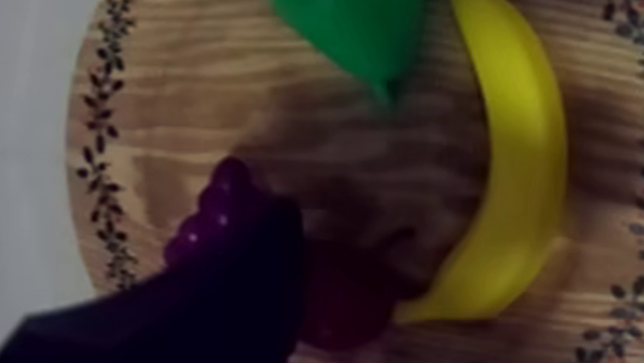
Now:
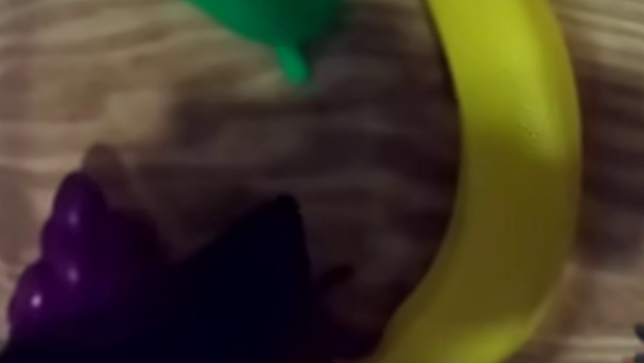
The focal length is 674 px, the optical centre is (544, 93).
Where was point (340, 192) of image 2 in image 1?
[410, 182]
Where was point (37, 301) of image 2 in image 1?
[193, 239]
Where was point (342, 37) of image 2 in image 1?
[415, 79]
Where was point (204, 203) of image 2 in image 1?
[315, 187]
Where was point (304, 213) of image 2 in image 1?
[384, 196]
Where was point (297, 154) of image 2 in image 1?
[382, 156]
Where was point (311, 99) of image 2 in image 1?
[393, 119]
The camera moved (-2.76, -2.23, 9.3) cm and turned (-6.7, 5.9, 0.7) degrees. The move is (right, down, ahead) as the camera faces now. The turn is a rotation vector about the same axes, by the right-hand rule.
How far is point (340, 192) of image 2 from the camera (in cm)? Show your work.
Same point in image 1: (410, 182)
Lens distortion: too large to triangulate
Depth by eye ≈ 18.6 cm
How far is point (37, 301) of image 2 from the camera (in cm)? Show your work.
Same point in image 1: (193, 239)
Lens distortion: too large to triangulate
Depth by eye ≈ 13.8 cm
